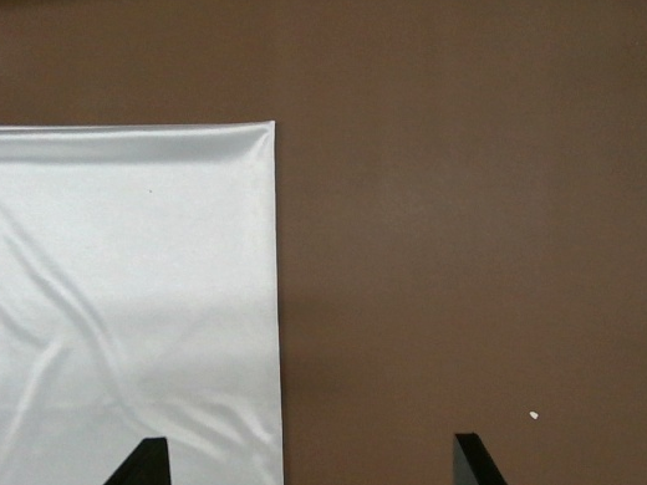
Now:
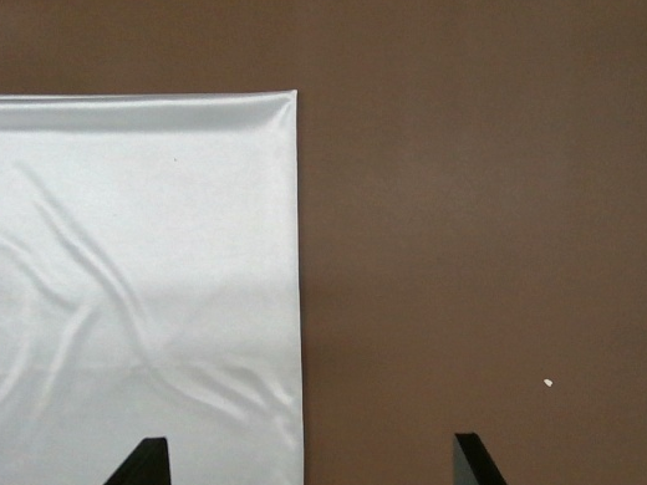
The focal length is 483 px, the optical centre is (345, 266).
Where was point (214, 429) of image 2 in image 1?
[190, 469]
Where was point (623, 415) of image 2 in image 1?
[611, 447]
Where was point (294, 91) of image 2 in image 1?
[272, 122]
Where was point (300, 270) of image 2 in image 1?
[279, 303]
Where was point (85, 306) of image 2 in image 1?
[55, 342]
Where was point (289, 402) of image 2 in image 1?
[268, 440]
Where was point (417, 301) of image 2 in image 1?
[399, 333]
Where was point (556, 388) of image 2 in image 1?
[542, 420]
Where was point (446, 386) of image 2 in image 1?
[429, 420]
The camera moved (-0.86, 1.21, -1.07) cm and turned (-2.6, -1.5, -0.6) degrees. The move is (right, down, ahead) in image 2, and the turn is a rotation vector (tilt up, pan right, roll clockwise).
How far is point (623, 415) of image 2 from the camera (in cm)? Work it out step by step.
Match in image 1: (611, 447)
Lens distortion: small
With the camera's turn undone = (611, 447) rotated by (2.6, 1.5, 0.6) degrees = (621, 428)
Disparity in y = 428 − 415 = 13 px
Pixels from centre = 428 − 266 = 162 px
Depth = (focal length × move down − pixels from centre × move ahead) / disparity = (483 × 1.21 − 162 × (-1.07)) / 13 = (584.43 − (-173.34)) / 13 = 757.77 / 13 = 58.3 cm
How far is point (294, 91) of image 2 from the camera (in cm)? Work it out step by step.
Match in image 1: (272, 122)
Lens distortion: small
With the camera's turn undone = (272, 122) rotated by (2.6, 1.5, 0.6) degrees = (286, 98)
Disparity in x = 286 − 294 = -8 px, too small to triangulate
Depth ≈ 56.5 cm
